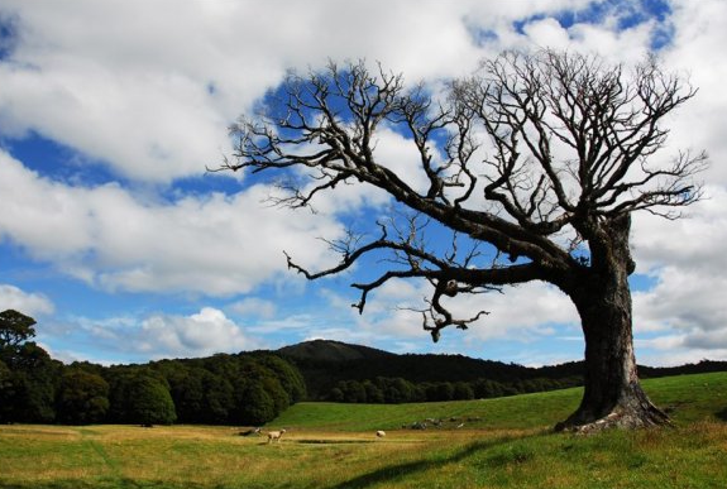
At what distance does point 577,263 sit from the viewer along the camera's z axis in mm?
23924

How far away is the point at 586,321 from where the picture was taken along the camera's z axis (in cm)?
2342

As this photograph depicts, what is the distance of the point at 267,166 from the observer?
23.7 meters

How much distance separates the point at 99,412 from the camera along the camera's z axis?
7867cm

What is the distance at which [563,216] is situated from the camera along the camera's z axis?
78.2ft

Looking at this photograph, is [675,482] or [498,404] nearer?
[675,482]

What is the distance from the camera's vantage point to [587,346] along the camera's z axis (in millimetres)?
23180

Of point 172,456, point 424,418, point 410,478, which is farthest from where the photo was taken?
point 424,418

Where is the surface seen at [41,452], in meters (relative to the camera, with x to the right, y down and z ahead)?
(-18.53, 11.99, 35.21)

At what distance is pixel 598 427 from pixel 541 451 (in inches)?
125

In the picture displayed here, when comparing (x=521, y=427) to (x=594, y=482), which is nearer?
(x=594, y=482)

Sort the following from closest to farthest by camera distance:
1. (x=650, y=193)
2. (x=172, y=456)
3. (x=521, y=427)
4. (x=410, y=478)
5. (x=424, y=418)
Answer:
(x=410, y=478) → (x=650, y=193) → (x=172, y=456) → (x=521, y=427) → (x=424, y=418)

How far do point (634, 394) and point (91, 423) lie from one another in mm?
74237

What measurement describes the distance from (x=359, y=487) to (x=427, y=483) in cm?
253

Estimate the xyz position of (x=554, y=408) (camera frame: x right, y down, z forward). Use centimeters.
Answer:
(2084, 1792, 6663)

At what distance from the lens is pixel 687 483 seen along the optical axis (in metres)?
14.9

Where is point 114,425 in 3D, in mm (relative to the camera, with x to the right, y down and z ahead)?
(-29723, 21574, 73097)

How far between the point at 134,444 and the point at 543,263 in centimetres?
3282

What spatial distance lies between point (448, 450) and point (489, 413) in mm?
50125

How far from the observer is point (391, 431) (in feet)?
220

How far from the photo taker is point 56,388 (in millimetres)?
78951

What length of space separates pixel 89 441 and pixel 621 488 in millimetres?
40274

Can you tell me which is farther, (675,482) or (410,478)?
(410,478)
